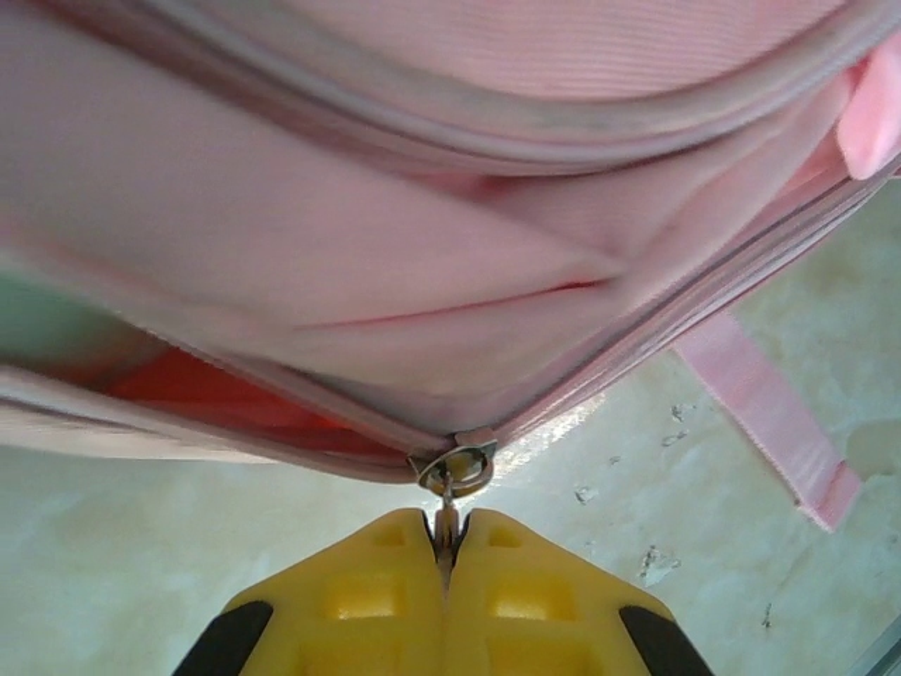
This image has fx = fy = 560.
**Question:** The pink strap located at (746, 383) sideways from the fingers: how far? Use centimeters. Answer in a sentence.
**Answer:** To be in line with the pink strap located at (746, 383), the fingertips should slide 11.1 cm to the right.

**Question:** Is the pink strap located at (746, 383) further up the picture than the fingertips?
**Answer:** Yes.

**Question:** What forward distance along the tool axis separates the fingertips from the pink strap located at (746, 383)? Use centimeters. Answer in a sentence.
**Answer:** The approach depth from the fingertips to the pink strap located at (746, 383) is about 10.8 cm.

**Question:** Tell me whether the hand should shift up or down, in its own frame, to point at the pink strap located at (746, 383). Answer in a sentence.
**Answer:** To aim directly at the pink strap located at (746, 383), the end effector must shift, in its own frame, down.

